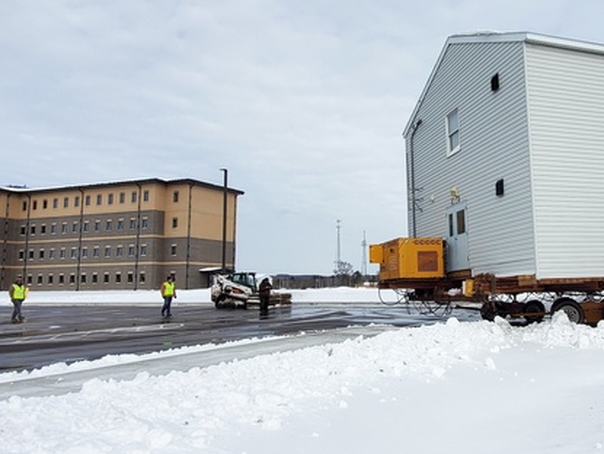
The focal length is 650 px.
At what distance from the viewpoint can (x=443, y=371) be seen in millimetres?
8788

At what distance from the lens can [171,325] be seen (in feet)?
76.4

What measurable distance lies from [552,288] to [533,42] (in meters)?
5.88

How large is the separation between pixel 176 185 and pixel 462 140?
59.5m

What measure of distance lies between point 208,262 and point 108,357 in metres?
62.9

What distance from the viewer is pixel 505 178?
50.4 ft

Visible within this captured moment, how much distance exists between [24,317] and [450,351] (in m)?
24.1

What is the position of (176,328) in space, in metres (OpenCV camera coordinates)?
(-3.73, 3.20, 21.83)

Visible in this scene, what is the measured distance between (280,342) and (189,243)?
197 ft

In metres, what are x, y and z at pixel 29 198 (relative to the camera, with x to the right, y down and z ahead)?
(-30.68, -3.34, 84.79)

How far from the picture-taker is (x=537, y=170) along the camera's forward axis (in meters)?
14.2

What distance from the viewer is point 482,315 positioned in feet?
54.2

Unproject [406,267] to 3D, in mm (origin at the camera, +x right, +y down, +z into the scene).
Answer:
(2961, 1111, 17769)

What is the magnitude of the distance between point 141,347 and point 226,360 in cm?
449

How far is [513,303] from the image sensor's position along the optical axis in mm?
15838

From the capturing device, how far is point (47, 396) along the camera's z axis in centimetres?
808

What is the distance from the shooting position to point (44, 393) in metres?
8.84

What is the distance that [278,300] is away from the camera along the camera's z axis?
110 feet
